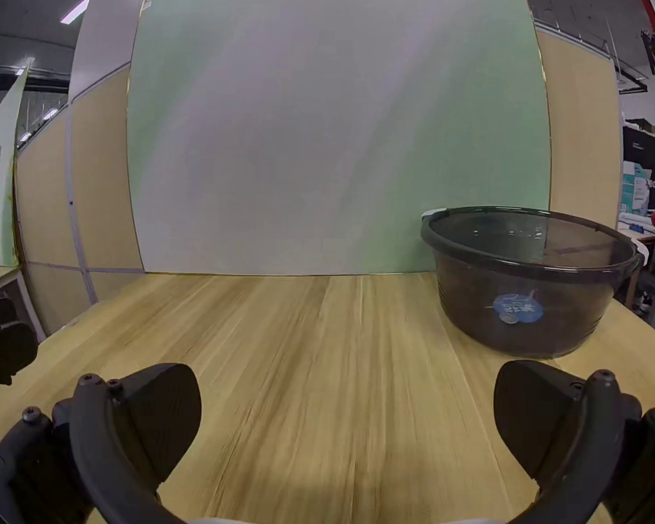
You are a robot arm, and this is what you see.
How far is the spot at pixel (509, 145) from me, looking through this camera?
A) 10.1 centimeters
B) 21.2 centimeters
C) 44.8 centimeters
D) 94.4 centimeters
C)

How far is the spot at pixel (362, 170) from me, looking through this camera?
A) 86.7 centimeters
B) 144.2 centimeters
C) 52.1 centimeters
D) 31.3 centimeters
C)

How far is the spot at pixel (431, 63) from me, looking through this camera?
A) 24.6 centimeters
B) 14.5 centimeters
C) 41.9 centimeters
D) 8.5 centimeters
C)

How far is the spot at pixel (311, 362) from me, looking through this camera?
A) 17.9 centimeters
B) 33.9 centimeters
B)

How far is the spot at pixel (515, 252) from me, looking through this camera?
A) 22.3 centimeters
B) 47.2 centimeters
B)

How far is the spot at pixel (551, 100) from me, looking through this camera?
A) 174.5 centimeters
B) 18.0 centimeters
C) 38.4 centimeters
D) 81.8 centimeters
C)

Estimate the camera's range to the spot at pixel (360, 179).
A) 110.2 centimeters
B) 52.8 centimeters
B)

